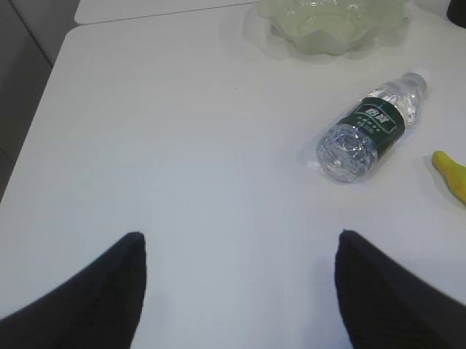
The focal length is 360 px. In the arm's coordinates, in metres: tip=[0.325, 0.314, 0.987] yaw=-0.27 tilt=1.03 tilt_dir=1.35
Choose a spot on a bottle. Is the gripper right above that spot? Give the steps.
Bottle: at (352, 147)
Going straight down, the gripper lands: below the picture
Gap right in the picture ≈ 0.104 m
Gap up in the picture ≈ 0.193 m
Picture right, in the arm's axes = (cos(yaw), sin(yaw)) = (cos(-0.27), sin(-0.27)) = (0.964, -0.267)
Picture up, in the arm's axes = (-sin(yaw), cos(yaw)) = (0.267, 0.964)
Move = gap right × picture right + gap up × picture up = 0.104 × (0.964, -0.267) + 0.193 × (0.267, 0.964) = (0.152, 0.158) m
Target = tip + move = (0.325, 0.314) + (0.152, 0.158) = (0.477, 0.472) m
Distance to move = √(0.152² + 0.158²) = 0.219 m
Lined up (within 0.02 m)? 0.219 ≥ 0.02, so no
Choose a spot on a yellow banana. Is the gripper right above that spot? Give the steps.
Yellow banana: at (453, 172)
Going straight down, the gripper lands: below the picture
Gap right in the picture ≈ 0.208 m
Gap up in the picture ≈ 0.176 m
Picture right, in the arm's axes = (cos(yaw), sin(yaw)) = (cos(-0.27), sin(-0.27)) = (0.964, -0.267)
Picture up, in the arm's axes = (-sin(yaw), cos(yaw)) = (0.267, 0.964)
Move = gap right × picture right + gap up × picture up = 0.208 × (0.964, -0.267) + 0.176 × (0.267, 0.964) = (0.248, 0.114) m
Target = tip + move = (0.325, 0.314) + (0.248, 0.114) = (0.573, 0.428) m
Distance to move = √(0.248² + 0.114²) = 0.273 m
Lined up (within 0.02 m)? 0.273 ≥ 0.02, so no
